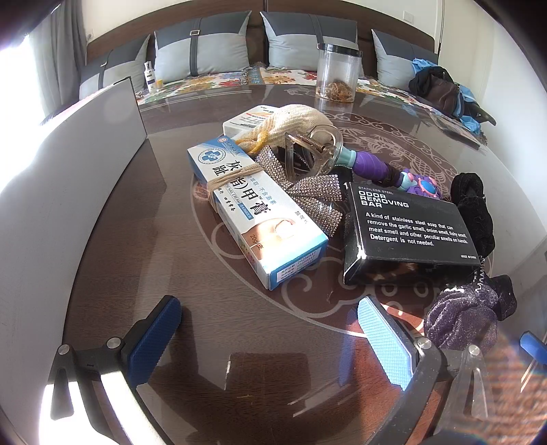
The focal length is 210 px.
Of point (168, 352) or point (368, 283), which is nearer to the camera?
point (168, 352)

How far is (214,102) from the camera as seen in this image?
315mm

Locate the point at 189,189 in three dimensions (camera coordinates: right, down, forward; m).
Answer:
(-0.068, -0.041, 0.171)

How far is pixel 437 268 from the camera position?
9.2 centimetres

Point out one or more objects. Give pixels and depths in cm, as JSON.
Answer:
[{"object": "clutter", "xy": [406, 233], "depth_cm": 10.0}]

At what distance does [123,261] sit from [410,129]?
44.6 centimetres

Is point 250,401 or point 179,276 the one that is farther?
point 179,276

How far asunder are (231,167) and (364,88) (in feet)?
3.122

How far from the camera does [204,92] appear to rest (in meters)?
0.372

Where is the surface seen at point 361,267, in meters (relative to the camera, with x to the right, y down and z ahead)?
(0.048, 0.016, 0.098)

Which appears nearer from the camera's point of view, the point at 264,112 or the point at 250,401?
the point at 250,401

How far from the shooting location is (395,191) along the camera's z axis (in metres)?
0.120

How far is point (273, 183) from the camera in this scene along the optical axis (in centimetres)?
13.8

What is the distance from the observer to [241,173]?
0.462ft

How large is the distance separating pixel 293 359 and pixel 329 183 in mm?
104

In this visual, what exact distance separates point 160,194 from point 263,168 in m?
0.097

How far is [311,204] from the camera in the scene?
135mm

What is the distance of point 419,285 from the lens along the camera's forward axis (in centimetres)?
11.5
